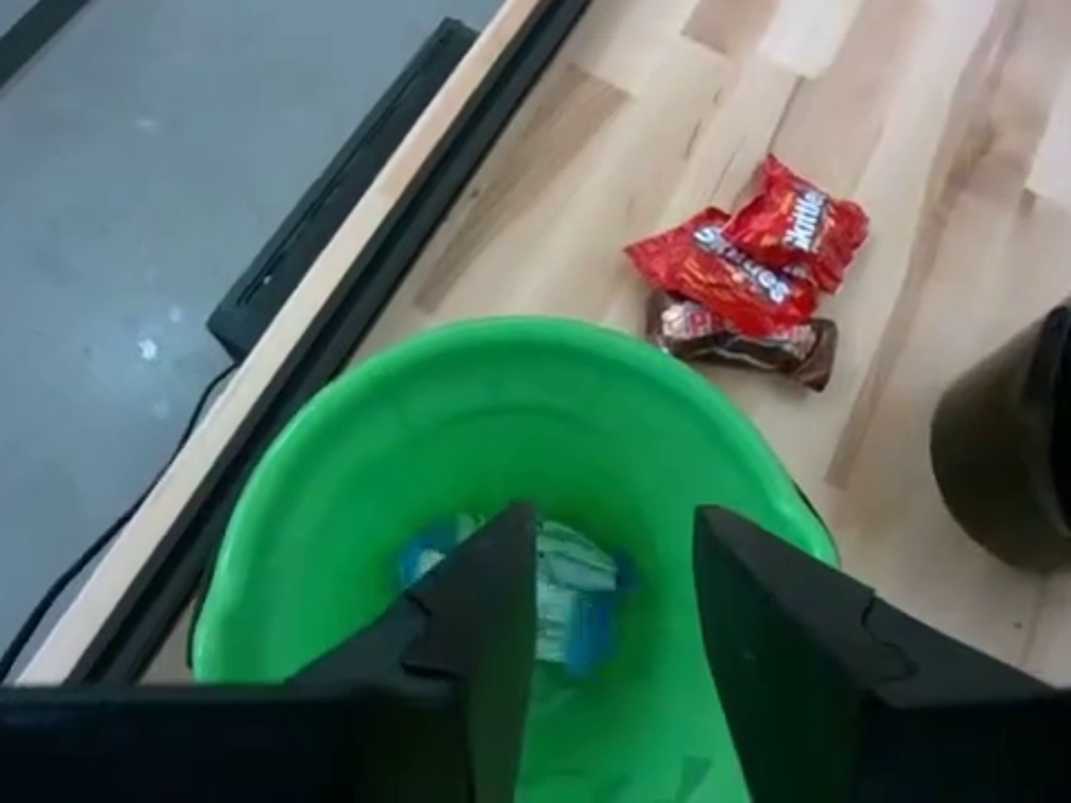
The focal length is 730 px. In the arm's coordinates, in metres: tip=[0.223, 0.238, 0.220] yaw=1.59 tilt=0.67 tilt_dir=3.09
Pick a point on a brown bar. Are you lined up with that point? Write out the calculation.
Brown bar: at (744, 340)
Where the gripper would land if lowered straight down: (554, 604)
Error right in the picture ≈ 0.091 m
Error up in the picture ≈ 0.123 m
Picture right, in the arm's axes = (cos(yaw), sin(yaw)) = (cos(1.59), sin(1.59)) = (-0.019, 1.000)
Picture up, in the arm's axes = (-sin(yaw), cos(yaw)) = (-1.000, -0.019)
Move = error right × picture right + error up × picture up = 0.091 × (-0.019, 1.000) + 0.123 × (-1.000, -0.019) = (-0.125, 0.089) m
New position = tip + move = (0.223, 0.238) + (-0.125, 0.089) = (0.098, 0.327) m
Length of the move = √((-0.125)² + 0.089²) = 0.153 m
Lined up (within 0.02 m)? 0.153 ≥ 0.02, so no
